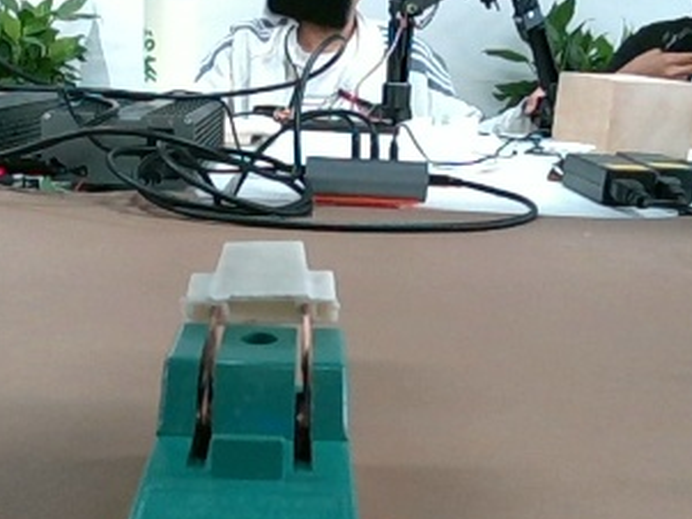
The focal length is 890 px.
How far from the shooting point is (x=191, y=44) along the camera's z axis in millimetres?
1222

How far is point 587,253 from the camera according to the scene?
53.3cm

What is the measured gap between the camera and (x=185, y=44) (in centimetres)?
121.4

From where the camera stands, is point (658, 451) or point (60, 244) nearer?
point (658, 451)

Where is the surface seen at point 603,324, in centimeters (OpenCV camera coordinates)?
(11.4, 2.9, 40.1)

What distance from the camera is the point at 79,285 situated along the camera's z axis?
412mm

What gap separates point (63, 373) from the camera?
30.8 cm

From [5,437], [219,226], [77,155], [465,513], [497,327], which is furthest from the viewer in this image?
[77,155]

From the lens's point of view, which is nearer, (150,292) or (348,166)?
(150,292)

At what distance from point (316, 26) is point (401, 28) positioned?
103.8cm

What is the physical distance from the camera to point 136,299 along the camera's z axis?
396 millimetres

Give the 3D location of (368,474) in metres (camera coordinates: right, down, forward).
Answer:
(0.006, 0.060, 0.248)

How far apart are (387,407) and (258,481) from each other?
126 millimetres

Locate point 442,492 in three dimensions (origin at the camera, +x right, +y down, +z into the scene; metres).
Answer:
(0.026, 0.063, 0.241)

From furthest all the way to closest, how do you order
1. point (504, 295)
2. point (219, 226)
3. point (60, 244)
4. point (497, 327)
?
point (219, 226) > point (60, 244) > point (504, 295) > point (497, 327)

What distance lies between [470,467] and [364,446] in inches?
1.25

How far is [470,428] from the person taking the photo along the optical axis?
283 mm

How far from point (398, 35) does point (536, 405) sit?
3.351 feet

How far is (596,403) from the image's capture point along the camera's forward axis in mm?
309

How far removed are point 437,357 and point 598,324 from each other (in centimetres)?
9.3

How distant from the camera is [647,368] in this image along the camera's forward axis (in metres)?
0.35

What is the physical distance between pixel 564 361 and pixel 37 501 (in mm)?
209

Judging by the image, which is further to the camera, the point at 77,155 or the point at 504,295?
the point at 77,155
